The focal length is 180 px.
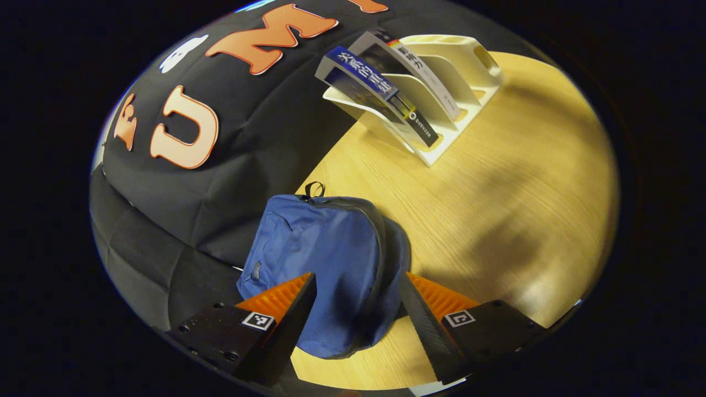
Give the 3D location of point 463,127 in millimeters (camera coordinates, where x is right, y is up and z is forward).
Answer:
(178, 136, 214)

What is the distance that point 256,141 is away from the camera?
501 millimetres

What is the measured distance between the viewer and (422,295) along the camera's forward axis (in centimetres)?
9.5

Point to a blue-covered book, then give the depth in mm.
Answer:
[380,94], 189 mm

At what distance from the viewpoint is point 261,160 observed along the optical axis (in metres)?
0.559

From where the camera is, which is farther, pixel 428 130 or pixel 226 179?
pixel 226 179

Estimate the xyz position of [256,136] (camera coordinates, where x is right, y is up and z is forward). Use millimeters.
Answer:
(-313, 250, 490)

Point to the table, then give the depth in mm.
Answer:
[496, 209], 151 mm

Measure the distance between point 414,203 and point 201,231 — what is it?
81.9cm

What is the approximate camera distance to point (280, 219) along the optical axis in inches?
14.56

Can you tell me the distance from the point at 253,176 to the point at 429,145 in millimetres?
594

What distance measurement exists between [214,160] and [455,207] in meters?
0.696

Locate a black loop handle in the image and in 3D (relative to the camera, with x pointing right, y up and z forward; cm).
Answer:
(314,189), at (-11.7, 4.9, 56.0)

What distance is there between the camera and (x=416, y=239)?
0.214 m

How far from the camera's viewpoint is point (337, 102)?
28.7 cm

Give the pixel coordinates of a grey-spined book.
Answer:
(419, 71)

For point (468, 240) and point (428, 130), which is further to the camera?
point (428, 130)

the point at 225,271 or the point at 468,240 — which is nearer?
the point at 468,240

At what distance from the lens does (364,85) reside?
0.612ft

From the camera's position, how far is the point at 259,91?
38.3 centimetres

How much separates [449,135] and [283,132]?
0.502m
